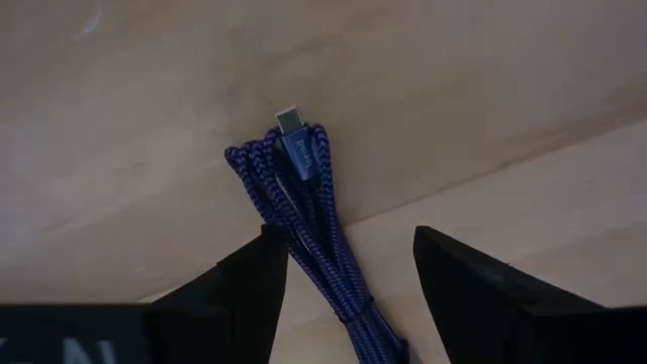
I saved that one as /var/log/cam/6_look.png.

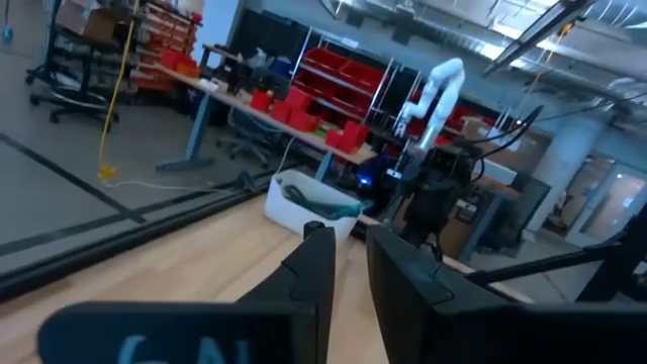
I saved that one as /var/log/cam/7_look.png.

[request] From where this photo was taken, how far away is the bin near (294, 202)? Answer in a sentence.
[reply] It's roughly 0.698 m from the lens.
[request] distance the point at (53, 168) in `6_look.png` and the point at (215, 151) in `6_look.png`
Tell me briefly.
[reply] About 0.063 m, straight-line.
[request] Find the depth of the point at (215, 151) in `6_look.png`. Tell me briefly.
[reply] 0.120 m, roughly.
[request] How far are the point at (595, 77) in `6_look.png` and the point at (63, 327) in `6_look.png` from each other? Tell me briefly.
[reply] 0.149 m
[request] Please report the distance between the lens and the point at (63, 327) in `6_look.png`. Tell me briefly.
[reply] Maybe 0.033 m.
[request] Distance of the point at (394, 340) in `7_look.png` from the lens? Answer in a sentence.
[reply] I'd say 0.080 m.
